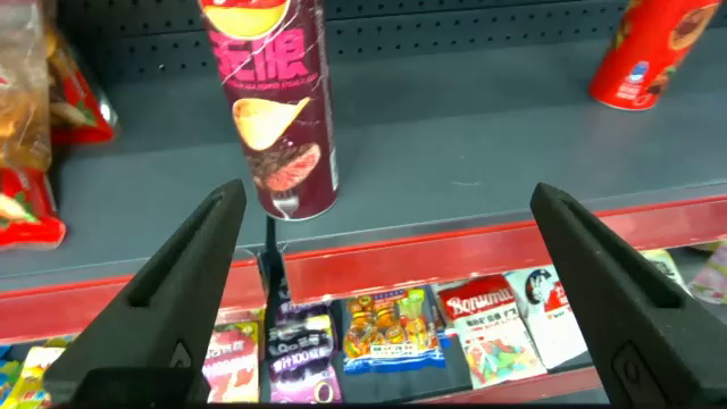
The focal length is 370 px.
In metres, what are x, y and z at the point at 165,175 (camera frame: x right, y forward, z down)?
(-0.176, 0.324, -0.032)

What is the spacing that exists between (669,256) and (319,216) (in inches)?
30.37

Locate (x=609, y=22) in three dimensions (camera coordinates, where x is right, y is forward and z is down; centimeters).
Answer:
(32.8, 49.8, -25.6)

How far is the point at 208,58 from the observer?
0.437 m

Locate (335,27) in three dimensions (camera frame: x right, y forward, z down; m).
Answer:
(-0.036, 0.445, -0.221)

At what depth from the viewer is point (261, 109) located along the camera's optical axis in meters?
0.218

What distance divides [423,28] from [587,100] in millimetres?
210

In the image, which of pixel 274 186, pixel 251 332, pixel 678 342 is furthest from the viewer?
pixel 251 332

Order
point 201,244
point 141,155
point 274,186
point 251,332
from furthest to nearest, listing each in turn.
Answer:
point 251,332
point 141,155
point 274,186
point 201,244

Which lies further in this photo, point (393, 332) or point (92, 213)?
point (393, 332)

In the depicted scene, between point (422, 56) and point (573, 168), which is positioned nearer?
point (573, 168)

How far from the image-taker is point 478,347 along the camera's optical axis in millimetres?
608

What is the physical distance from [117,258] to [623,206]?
1.269 feet

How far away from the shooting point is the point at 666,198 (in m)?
0.298

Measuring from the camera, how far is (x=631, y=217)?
0.286 meters

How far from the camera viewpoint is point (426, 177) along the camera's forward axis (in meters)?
0.314

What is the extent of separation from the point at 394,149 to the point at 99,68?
0.368 m

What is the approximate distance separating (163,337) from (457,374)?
1.979ft

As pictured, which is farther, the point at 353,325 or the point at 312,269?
the point at 353,325

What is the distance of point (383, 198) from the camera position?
297 millimetres

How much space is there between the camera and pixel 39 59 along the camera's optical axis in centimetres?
30.9

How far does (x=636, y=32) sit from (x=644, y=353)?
0.385 meters

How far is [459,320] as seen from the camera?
62.5 centimetres
